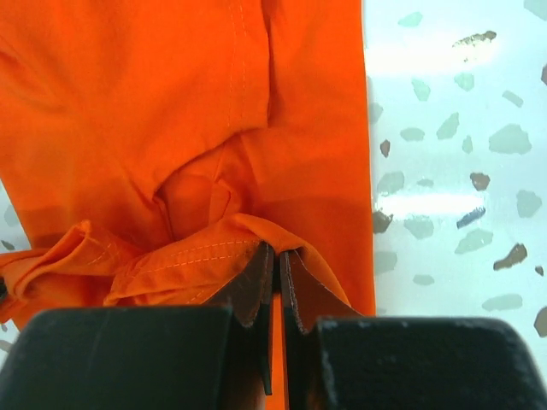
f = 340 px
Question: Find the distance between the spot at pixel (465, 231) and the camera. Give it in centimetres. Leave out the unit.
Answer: 18.3

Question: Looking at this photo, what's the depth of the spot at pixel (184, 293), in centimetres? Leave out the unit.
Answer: 16.3

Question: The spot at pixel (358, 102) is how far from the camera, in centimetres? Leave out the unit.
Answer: 16.5

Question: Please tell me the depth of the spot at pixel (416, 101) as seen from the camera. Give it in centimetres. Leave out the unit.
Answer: 16.5

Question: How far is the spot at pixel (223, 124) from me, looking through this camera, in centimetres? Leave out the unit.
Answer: 17.4

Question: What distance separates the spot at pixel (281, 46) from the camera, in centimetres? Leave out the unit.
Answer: 16.1

